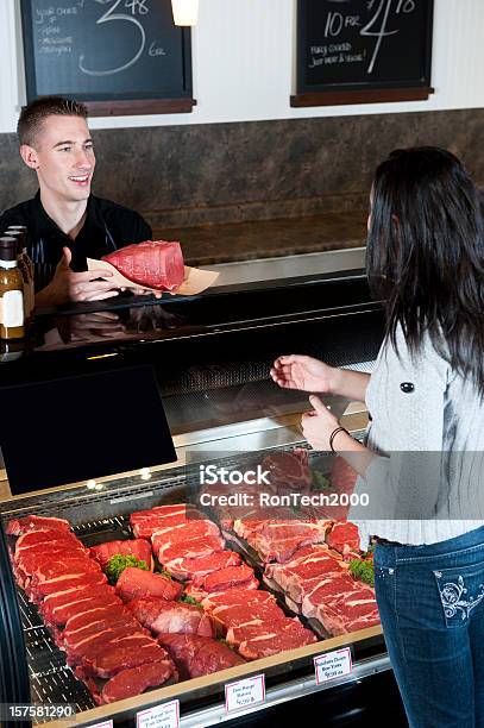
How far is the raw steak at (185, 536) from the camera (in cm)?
257.2
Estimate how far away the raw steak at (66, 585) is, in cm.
237.7
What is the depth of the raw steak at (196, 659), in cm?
228.5
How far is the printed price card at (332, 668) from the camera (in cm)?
237.1
